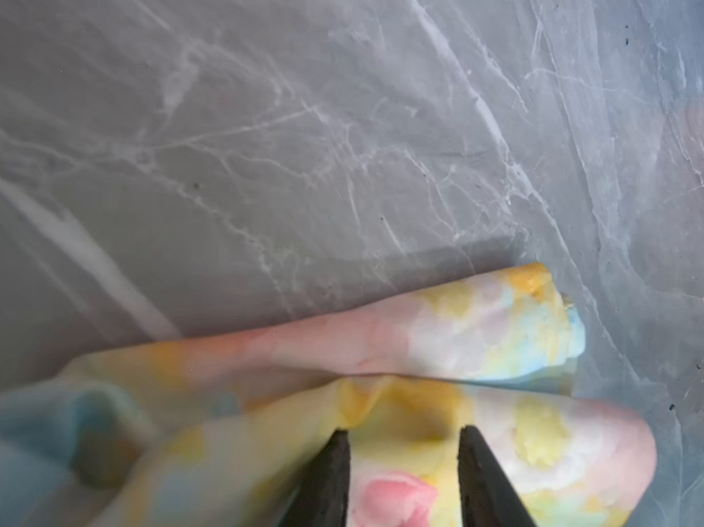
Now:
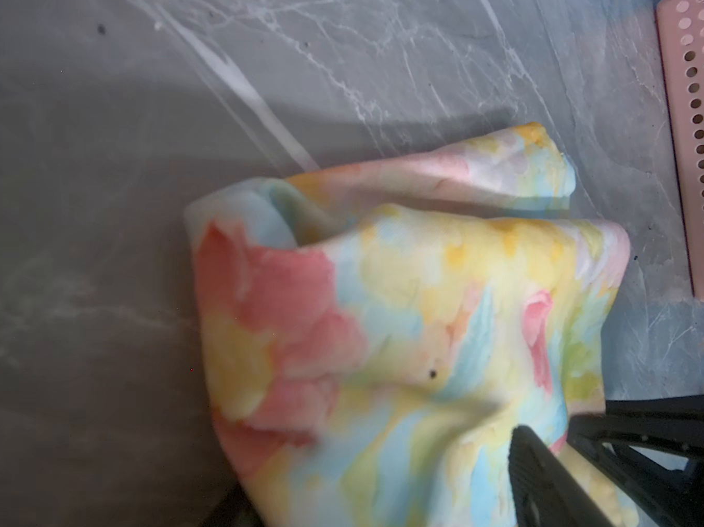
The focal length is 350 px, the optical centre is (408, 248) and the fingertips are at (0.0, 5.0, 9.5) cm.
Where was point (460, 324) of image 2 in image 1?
out of view
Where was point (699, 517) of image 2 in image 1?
out of view
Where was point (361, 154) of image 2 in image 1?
[257, 315]
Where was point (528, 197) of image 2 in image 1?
[502, 372]
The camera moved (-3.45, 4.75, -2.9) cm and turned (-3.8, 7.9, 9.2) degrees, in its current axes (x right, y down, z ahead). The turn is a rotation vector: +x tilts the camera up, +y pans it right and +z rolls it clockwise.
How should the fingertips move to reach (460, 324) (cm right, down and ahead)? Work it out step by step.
In image 1: out of view, so can't triangulate
Depth by eye: about 9.5 cm
Right of the camera: about 1.4 cm
Down from the camera: about 1.9 cm
From the fingertips = (right, down, depth) - fingertips = (1.4, 1.9, 9.5) - (0.0, 5.0, 9.5) = (1.4, -3.1, 0.0) cm
Between the fingers? no
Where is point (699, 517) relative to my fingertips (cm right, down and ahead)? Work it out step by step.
In image 1: out of view, so can't triangulate
Depth by eye: about 15.9 cm
Right of the camera: about 13.3 cm
Down from the camera: about 11.5 cm
From the fingertips = (right, down, depth) - fingertips = (13.3, 11.5, 15.9) - (0.0, 5.0, 9.5) = (13.3, 6.5, 6.4) cm
Between the fingers? no
